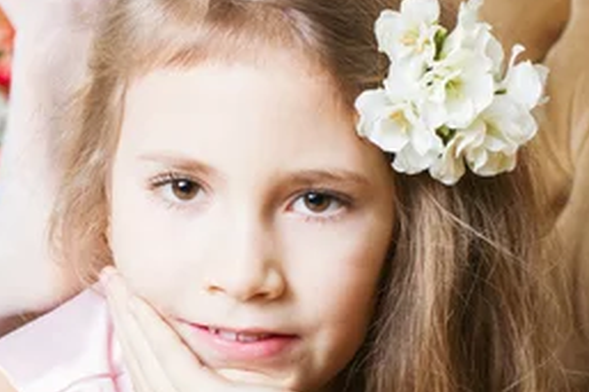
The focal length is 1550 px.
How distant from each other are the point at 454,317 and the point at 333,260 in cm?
21

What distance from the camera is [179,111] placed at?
1214mm

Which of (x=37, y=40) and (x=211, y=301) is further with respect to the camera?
(x=37, y=40)

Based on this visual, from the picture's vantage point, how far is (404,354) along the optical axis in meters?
1.35

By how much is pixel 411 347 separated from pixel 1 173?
812 mm

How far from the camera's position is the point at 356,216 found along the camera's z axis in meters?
1.24

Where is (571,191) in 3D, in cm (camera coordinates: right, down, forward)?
(33, 0, 192)

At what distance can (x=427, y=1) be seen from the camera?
3.94 ft

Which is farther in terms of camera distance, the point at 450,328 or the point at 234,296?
the point at 450,328

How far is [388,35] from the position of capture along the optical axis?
3.94 ft

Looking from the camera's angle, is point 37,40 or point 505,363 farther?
point 37,40

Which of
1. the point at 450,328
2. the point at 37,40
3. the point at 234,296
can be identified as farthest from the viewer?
the point at 37,40

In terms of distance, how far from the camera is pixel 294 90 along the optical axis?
1202mm

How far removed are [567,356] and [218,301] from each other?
2.41 ft

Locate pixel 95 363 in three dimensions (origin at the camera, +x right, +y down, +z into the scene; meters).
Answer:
(-0.18, 0.15, 1.37)

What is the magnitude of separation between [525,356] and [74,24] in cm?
74

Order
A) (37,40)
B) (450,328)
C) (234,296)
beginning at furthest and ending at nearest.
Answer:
1. (37,40)
2. (450,328)
3. (234,296)

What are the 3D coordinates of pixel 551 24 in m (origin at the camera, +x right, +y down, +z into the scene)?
(0.32, -0.22, 2.01)

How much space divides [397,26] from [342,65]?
2.2 inches

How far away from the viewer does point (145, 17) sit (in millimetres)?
1307

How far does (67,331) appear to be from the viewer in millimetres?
1409

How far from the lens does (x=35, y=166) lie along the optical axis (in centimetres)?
189

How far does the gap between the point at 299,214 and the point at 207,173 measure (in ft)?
0.26
